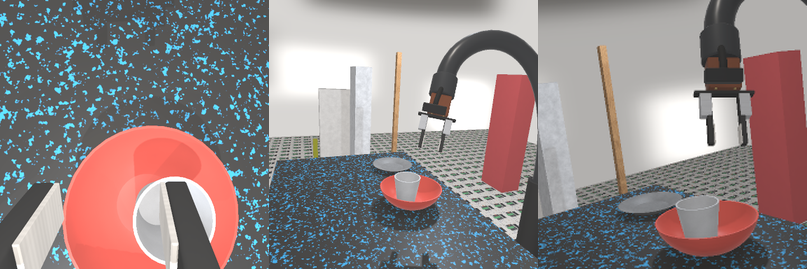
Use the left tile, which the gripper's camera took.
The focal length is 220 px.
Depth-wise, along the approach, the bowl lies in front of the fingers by 16 cm.
